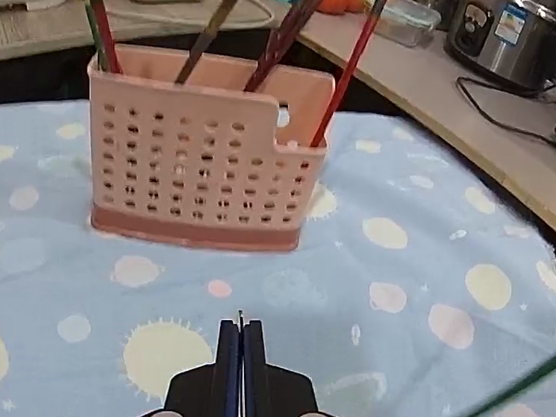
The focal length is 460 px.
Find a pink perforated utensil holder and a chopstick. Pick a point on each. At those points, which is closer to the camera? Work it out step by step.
Pink perforated utensil holder: at (196, 165), depth ≈ 34.3 cm
Chopstick: at (192, 57), depth ≈ 27.9 cm
Depths: 27.9 < 34.3
Closer: chopstick
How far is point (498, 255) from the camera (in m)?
0.441
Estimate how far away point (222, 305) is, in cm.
34.9
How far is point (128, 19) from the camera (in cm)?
62.8
